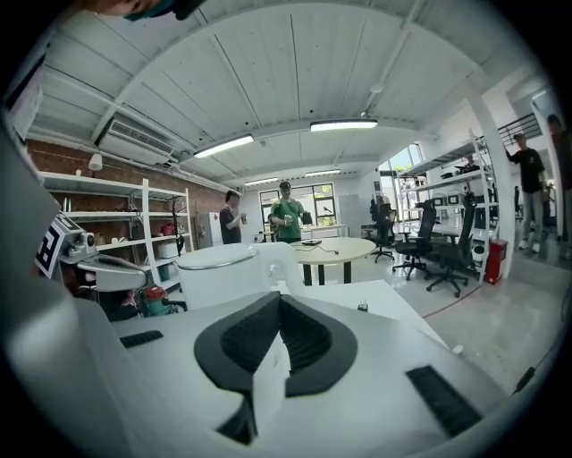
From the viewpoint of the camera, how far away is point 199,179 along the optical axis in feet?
10.386

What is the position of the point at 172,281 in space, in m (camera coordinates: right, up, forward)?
(-1.988, -0.899, 1.929)

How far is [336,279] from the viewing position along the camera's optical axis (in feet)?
6.991

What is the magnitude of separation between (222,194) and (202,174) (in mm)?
1240

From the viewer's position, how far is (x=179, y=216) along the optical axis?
2130mm

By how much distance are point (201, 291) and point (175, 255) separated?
8.698ft

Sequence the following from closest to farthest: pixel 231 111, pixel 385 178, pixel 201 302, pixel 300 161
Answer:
pixel 201 302, pixel 231 111, pixel 300 161, pixel 385 178

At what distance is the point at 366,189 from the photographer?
4389mm

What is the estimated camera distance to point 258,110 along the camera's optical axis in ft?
5.346

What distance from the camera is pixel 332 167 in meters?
3.920

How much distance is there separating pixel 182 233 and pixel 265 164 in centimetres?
277.3

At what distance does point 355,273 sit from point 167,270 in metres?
3.365

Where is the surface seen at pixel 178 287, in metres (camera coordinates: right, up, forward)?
(-1.961, -1.047, 2.017)

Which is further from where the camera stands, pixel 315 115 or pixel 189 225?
pixel 189 225

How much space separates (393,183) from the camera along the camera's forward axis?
4.132 meters

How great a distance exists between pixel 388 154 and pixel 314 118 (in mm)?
2502

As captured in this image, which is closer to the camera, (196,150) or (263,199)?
(196,150)

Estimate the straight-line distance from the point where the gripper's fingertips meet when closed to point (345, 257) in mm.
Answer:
898

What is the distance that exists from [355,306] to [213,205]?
4.707 meters

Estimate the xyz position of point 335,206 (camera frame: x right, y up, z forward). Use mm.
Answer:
(1808, 875, 4582)

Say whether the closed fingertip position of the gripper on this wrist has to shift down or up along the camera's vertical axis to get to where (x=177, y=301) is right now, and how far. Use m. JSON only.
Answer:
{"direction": "down", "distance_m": 0.799}

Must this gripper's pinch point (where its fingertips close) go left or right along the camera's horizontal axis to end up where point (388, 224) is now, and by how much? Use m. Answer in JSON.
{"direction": "right", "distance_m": 1.925}

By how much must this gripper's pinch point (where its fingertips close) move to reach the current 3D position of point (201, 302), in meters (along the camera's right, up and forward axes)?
(-0.106, -0.045, 0.048)

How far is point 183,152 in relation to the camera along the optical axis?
6.047ft

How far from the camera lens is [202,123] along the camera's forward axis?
5.404 feet

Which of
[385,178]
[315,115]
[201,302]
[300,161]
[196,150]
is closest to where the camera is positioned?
[201,302]

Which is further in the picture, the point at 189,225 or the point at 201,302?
the point at 189,225
